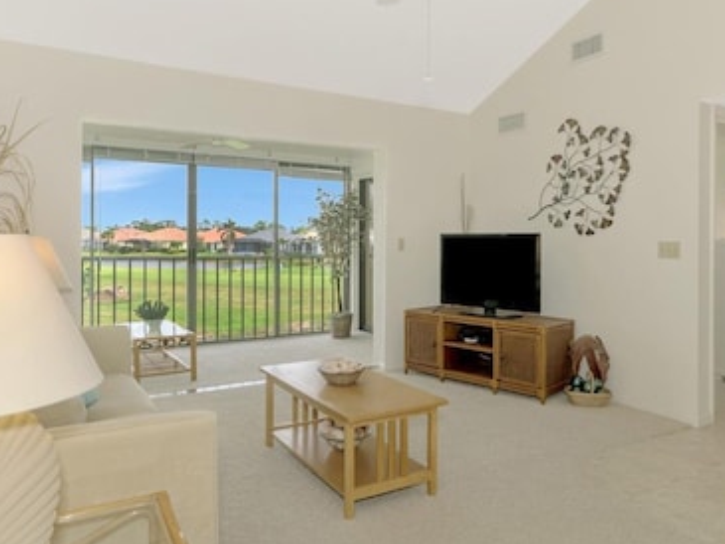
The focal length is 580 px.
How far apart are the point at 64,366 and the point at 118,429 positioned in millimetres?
659

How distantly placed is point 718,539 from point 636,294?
208 cm

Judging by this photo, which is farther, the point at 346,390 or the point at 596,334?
the point at 596,334

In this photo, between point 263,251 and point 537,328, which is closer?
point 537,328

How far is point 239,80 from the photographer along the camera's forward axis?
184 inches

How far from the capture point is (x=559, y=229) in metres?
4.75

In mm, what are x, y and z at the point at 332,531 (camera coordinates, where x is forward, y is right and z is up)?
(2511, -116, -1088)

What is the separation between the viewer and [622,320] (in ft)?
13.9

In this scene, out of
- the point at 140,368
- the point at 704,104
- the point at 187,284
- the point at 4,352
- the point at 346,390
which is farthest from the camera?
the point at 187,284

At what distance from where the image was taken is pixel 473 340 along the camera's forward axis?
484 centimetres

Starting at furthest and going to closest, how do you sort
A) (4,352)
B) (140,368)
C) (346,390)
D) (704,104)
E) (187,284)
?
1. (187,284)
2. (140,368)
3. (704,104)
4. (346,390)
5. (4,352)

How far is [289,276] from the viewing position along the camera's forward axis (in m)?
7.69

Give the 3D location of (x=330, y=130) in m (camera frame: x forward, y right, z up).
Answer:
(5.08, -0.27, 1.26)

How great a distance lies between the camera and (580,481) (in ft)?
9.62

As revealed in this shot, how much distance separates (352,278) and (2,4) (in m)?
4.99

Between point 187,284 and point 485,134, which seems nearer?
point 485,134

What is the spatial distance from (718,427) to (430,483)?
221 centimetres

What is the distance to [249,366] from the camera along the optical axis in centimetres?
583

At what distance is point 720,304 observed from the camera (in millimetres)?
4644

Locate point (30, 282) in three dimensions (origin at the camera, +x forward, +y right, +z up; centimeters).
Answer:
(120, -65, -2)

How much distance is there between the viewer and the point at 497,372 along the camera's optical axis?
4.59 metres

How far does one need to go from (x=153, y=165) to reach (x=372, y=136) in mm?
2914

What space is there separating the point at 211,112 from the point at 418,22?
69.6 inches
